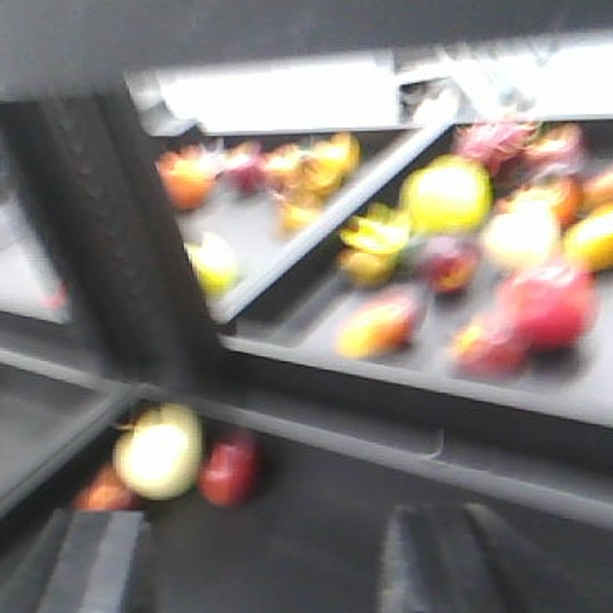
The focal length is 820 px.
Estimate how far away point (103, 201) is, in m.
0.847
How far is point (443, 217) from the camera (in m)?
1.142
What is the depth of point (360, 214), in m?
1.270
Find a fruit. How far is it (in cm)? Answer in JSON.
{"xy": [159, 451], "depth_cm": 87.5}
